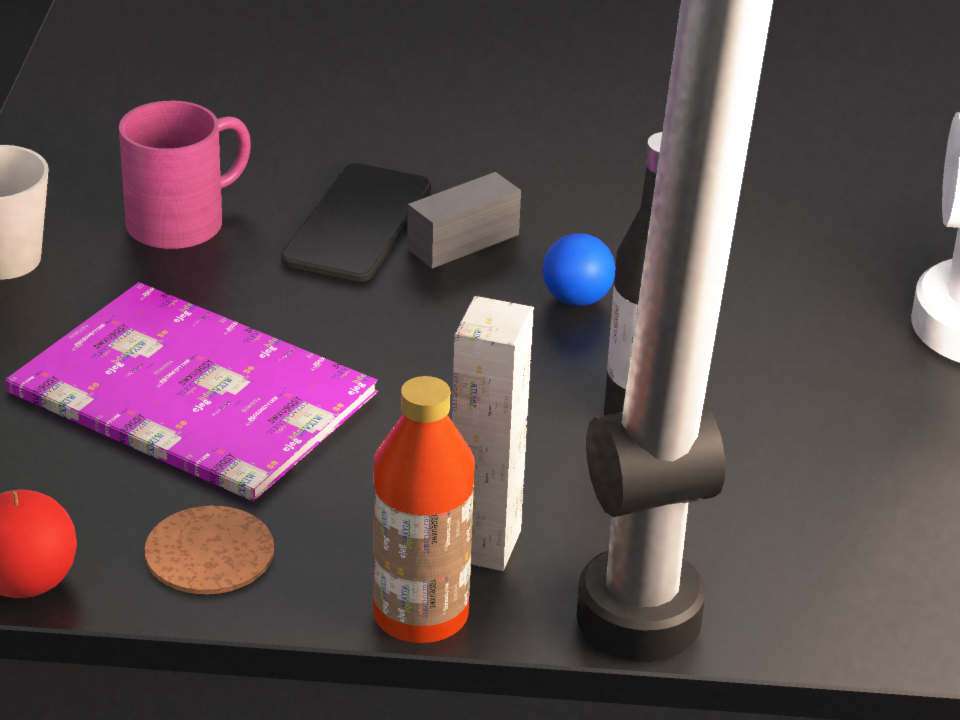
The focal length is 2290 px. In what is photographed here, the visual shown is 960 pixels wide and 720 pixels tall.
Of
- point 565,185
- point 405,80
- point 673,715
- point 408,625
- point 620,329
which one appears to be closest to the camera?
point 408,625

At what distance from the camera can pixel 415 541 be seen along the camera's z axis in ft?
4.706

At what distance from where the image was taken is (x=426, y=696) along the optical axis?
2.769m

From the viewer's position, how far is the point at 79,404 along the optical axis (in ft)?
5.444

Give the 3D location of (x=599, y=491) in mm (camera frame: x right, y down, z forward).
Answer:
(75, 82, 1433)

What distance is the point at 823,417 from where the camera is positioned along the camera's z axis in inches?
66.69

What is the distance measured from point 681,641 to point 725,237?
309 mm

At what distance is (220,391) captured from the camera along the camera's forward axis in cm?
167.7

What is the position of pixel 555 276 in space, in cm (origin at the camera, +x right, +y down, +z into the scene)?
(5.8, -6.4, 177.1)

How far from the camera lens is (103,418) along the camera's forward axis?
5.403 feet

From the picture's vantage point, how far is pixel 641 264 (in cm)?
158.5

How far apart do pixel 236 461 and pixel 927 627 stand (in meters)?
0.488

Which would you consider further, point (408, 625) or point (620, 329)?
point (620, 329)

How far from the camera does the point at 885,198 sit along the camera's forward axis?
194.5 centimetres

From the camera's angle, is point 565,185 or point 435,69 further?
point 435,69

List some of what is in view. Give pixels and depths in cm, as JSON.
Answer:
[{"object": "bottle", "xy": [422, 519], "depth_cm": 142.3}, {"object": "block", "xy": [463, 219], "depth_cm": 183.0}]

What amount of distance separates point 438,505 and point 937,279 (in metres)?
0.550

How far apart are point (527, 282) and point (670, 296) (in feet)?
1.701
